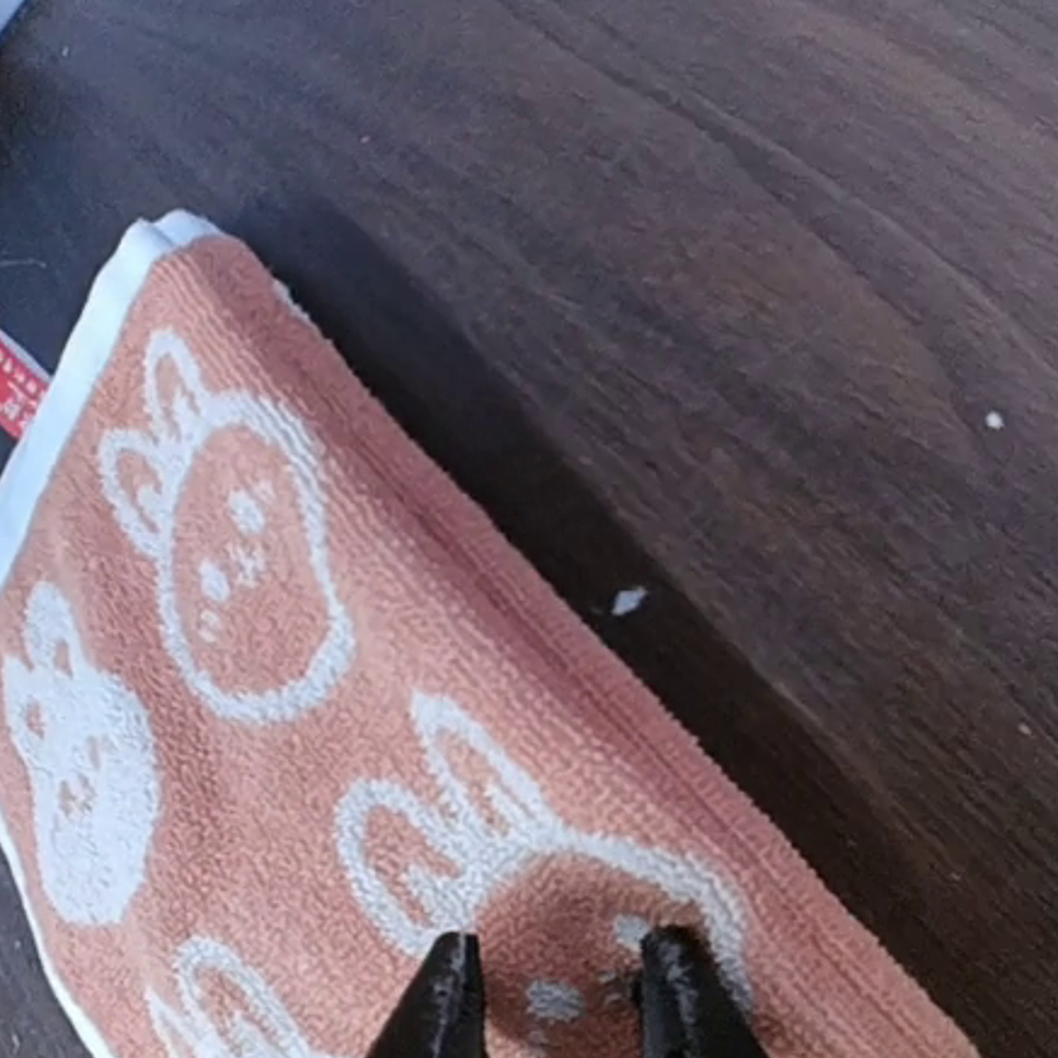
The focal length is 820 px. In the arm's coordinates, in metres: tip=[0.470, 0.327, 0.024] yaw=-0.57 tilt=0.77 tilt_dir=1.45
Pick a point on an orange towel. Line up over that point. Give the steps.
Orange towel: pixel (289, 727)
Where the gripper would land: (565, 967)
Offset right in the image ≈ -0.037 m
Offset up in the image ≈ 0.031 m
Image right, in the arm's axes = (cos(yaw), sin(yaw)) = (cos(-0.57), sin(-0.57)) = (0.842, -0.540)
Image up, in the arm's axes = (-sin(yaw), cos(yaw)) = (0.540, 0.842)
Move = offset right · image right + offset up · image up = -0.037 · (0.842, -0.540) + 0.031 · (0.540, 0.842) = (-0.014, 0.046) m
New position = tip + move = (0.470, 0.327) + (-0.014, 0.046) = (0.456, 0.373) m
Length of the move = √((-0.014)² + 0.046²) = 0.048 m
Lined up before the move (within 0.02 m)? 0.048 ≥ 0.02, so no
